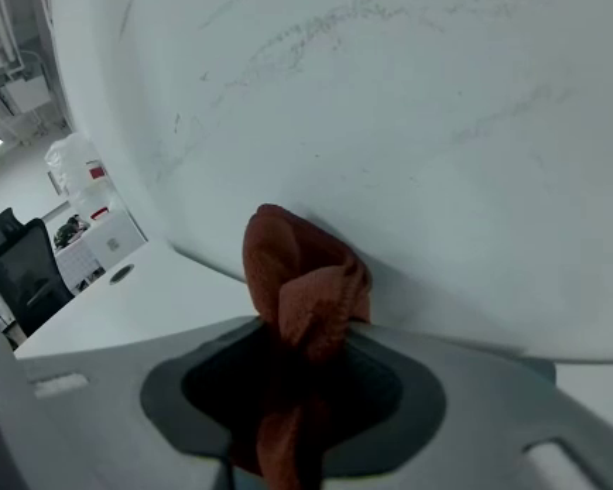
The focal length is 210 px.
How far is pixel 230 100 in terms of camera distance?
102mm

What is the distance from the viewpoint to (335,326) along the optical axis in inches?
3.54

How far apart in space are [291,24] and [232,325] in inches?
5.42

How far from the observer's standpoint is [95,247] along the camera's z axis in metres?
0.842

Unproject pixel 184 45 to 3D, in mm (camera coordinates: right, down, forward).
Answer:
(-80, -131, 91)

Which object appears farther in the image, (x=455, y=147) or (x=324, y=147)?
(x=324, y=147)

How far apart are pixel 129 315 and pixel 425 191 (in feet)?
1.225

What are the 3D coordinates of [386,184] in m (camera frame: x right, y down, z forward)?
(0.034, -0.025, 0.084)

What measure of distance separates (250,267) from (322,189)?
58mm

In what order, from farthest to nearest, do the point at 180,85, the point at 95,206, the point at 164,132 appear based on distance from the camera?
1. the point at 95,206
2. the point at 164,132
3. the point at 180,85

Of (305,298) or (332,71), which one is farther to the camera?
(305,298)

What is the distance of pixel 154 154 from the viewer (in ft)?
0.731

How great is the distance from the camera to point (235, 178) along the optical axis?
0.145 metres

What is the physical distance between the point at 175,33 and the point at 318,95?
4.89 inches

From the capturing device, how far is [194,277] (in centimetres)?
28.2

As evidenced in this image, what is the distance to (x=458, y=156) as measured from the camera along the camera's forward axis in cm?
6.2

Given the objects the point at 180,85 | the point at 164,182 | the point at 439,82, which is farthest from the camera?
the point at 164,182

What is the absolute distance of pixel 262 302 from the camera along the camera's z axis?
11.0 centimetres

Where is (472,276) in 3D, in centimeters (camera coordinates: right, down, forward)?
(7.4, 1.6, 8.4)

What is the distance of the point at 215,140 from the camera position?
0.434ft

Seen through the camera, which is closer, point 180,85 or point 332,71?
point 332,71

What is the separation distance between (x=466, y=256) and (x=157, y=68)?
0.252 meters

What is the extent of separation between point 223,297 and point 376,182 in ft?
0.675
